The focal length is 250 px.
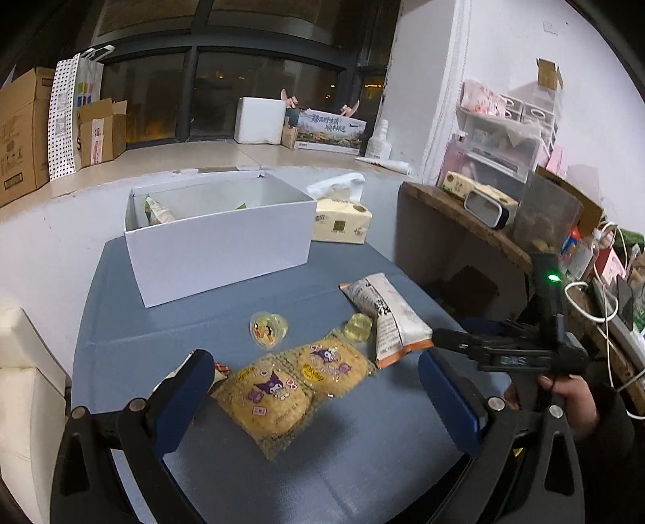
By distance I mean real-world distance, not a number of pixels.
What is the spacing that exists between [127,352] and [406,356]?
1.186 feet

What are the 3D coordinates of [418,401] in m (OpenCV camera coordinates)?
(0.120, 0.147, 0.254)

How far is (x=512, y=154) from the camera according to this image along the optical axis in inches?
22.95

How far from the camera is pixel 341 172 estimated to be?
616mm

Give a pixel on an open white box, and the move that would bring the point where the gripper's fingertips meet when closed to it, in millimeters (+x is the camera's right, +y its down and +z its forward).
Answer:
(218, 242), offset (-132, -84, 179)

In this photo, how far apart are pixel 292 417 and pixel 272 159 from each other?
23.36 inches

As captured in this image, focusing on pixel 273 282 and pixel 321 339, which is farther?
pixel 273 282

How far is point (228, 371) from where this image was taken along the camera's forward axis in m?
0.24

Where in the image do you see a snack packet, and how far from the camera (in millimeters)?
[157,209], 345 millimeters

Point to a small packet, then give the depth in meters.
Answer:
(221, 368), 0.239 meters

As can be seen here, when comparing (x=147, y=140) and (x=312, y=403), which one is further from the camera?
(x=147, y=140)

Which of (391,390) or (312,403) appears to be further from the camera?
(391,390)

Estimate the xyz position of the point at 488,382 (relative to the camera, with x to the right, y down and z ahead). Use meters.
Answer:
(0.258, 0.155, 0.285)

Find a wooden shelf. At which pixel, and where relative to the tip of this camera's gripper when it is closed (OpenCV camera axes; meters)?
(464, 217), offset (0.392, -0.200, 0.436)

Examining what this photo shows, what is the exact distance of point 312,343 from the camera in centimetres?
28.6

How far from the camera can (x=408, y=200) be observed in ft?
2.63

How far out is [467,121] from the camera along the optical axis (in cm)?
66.9

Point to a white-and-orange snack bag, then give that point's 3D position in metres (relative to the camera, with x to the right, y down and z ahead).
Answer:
[387, 318], at (0.085, 0.048, 0.292)

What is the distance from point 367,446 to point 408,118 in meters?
0.95

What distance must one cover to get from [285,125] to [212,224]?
2.303 feet

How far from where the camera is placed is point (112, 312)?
26.5cm

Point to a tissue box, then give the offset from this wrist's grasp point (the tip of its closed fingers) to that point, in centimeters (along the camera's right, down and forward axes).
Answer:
(342, 221), offset (5.0, -15.3, 36.7)

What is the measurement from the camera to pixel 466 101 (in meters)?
0.59
